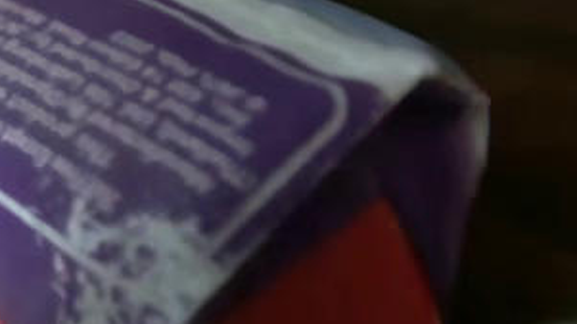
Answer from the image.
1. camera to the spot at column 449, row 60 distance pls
6.9 centimetres
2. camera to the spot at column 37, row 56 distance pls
5.8 centimetres
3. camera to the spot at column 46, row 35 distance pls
5.9 centimetres
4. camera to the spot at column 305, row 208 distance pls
5.0 centimetres
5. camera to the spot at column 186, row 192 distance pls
4.8 centimetres
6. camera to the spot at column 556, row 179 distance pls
6.9 centimetres
